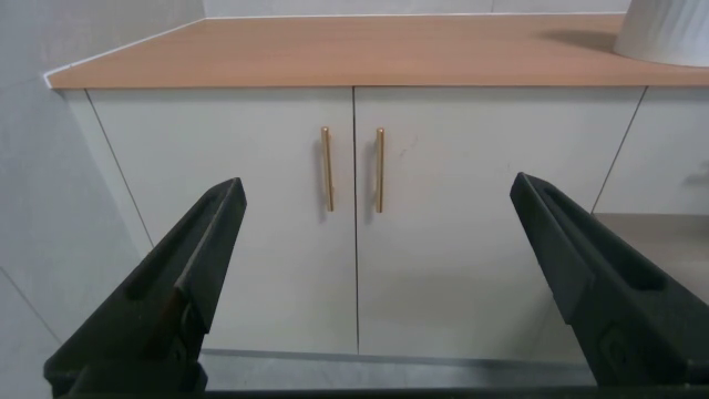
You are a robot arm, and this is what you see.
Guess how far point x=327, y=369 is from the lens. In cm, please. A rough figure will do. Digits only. 97
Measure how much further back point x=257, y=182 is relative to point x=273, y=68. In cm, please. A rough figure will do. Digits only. 9
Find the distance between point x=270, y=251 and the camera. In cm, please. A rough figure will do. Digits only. 71
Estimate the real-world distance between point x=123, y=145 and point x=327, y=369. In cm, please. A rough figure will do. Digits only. 73
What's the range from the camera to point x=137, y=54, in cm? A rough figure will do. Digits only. 63
